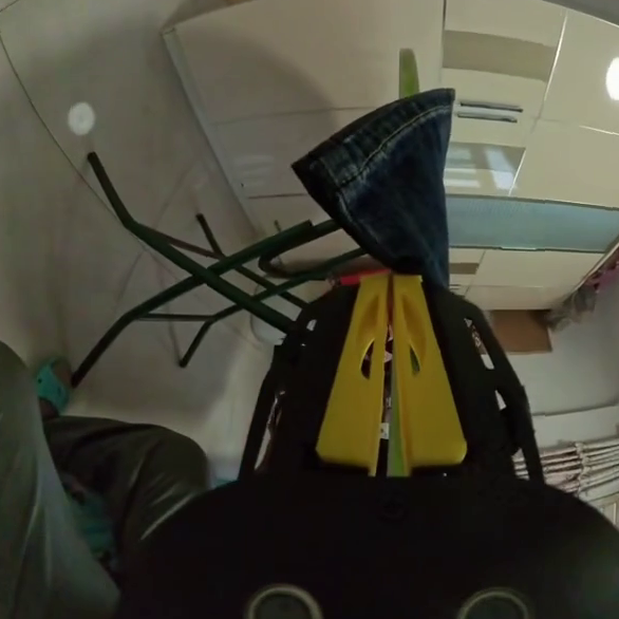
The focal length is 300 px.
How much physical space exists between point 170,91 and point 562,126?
4.946ft

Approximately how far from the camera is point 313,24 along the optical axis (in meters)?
0.639

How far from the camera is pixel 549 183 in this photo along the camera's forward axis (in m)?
0.973

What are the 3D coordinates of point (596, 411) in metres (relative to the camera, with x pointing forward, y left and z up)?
(1.833, -2.612, -1.081)

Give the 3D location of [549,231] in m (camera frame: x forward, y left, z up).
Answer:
(1.281, -1.365, 0.433)

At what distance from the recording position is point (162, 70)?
31.34 inches

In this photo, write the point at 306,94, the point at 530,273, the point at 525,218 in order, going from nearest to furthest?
the point at 306,94
the point at 525,218
the point at 530,273

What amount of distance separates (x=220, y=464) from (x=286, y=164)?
1.473m

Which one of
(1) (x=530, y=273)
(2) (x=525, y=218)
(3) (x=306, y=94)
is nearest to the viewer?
(3) (x=306, y=94)

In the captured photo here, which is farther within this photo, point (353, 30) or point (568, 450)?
point (568, 450)

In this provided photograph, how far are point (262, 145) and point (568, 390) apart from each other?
3189 mm

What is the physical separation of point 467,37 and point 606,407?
3.246 meters

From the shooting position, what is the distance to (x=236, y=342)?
1.616 meters

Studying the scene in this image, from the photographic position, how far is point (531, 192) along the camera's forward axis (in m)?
1.061

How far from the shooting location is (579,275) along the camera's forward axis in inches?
63.65

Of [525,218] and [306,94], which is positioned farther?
[525,218]

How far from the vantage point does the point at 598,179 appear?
0.843 m

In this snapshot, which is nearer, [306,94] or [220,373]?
[306,94]

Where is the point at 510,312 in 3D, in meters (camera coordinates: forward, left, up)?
(2.455, -1.954, -0.062)

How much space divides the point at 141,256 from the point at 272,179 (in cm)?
68.8

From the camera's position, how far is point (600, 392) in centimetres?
191.9

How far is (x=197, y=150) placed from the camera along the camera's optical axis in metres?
1.108

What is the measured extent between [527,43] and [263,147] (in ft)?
3.505
